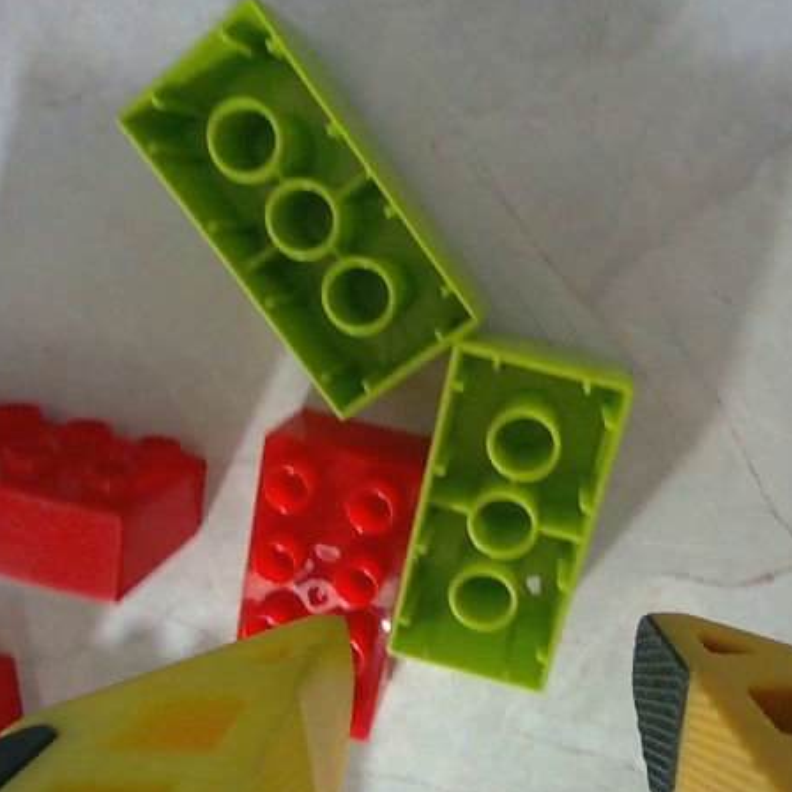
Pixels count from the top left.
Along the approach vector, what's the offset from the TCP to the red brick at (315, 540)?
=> Approximately 3.8 centimeters.
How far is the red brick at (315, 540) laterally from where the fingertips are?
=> 3.4 centimeters left.
